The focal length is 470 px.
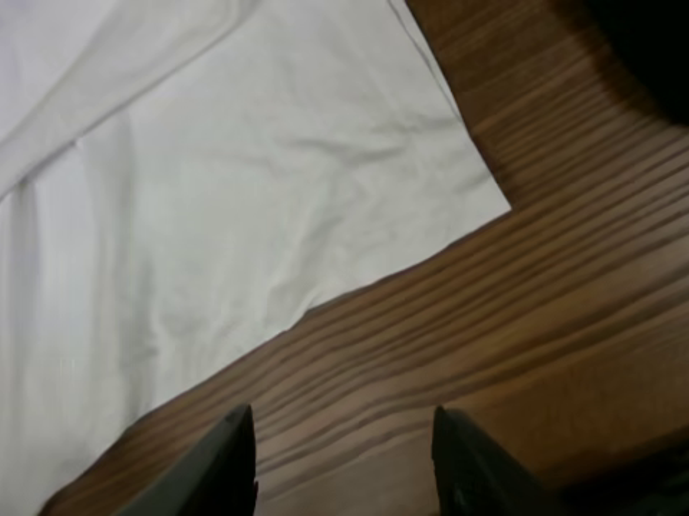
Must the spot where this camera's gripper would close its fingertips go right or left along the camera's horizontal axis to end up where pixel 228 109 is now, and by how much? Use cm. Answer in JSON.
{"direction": "left", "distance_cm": 6.3}

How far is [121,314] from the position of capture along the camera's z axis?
11.71 inches

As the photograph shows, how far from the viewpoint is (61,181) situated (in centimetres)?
27.5

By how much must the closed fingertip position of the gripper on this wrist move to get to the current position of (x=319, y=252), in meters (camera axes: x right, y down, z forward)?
(-0.016, -0.037, 0.169)

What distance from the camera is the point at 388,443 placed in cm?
30.4

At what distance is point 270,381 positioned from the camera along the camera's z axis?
0.987 feet

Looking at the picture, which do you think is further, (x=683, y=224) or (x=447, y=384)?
(x=447, y=384)

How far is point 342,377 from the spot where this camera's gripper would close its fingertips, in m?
0.202

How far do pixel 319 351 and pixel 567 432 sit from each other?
0.162 meters

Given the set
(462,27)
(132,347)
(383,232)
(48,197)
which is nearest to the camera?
(462,27)

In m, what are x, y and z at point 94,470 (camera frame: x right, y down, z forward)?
(-0.185, 0.158, 0.346)

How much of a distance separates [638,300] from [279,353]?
210mm

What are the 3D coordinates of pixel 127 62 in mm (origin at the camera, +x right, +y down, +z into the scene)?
(-116, -104, 249)

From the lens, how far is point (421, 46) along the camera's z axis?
8.93 inches

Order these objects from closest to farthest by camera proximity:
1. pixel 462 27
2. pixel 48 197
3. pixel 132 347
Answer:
pixel 462 27
pixel 48 197
pixel 132 347

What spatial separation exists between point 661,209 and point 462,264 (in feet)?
0.343

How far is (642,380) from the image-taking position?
0.875ft

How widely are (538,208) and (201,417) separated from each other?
25.2 cm

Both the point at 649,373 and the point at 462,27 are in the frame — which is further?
the point at 649,373

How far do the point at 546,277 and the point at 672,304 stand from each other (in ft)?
0.232

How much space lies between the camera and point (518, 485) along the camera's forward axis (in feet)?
0.202

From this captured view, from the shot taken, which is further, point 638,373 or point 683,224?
point 638,373

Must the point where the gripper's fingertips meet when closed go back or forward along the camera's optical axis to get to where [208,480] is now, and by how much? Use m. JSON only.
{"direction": "back", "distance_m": 0.031}

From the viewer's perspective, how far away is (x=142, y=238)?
279 millimetres

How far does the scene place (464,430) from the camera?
7.9 cm

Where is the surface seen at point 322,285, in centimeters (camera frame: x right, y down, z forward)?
(-1.2, 1.6, 26.8)

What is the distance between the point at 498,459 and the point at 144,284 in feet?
0.868
